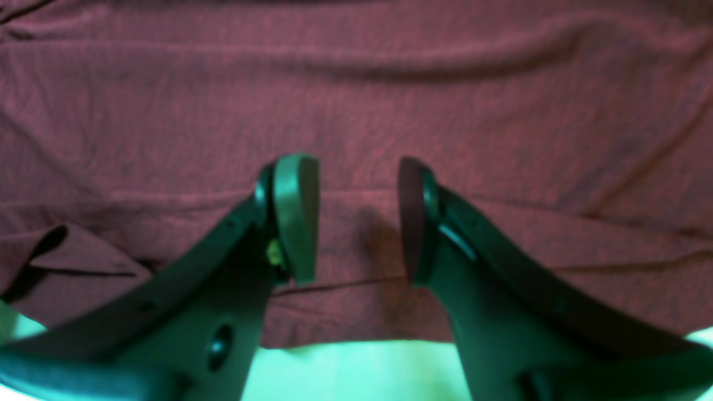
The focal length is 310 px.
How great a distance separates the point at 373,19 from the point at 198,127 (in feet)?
0.399

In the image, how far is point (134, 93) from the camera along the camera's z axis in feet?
0.645

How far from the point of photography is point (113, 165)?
0.202 meters

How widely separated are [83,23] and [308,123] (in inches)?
6.95

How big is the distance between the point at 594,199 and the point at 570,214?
0.012 metres

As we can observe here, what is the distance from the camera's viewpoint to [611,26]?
0.139 metres

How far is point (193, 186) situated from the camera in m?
0.191

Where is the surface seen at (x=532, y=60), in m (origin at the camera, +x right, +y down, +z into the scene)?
(0.085, -0.068, 0.146)

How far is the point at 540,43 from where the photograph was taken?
0.145 metres

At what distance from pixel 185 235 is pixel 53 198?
0.370 ft

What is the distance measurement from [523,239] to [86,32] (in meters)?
0.299

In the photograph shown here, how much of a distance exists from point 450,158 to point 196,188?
0.153 m

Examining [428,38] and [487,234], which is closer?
[487,234]

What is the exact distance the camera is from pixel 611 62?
0.141m

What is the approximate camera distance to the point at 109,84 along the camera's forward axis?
200mm

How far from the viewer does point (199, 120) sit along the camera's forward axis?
0.188 m

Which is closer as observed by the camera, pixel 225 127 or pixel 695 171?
pixel 695 171

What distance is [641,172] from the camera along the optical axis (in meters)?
0.138

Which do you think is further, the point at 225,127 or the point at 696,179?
the point at 225,127

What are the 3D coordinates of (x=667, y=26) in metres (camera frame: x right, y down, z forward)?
(0.139, -0.078, 0.134)

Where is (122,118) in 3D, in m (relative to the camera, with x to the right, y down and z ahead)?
(-0.154, -0.054, 0.199)
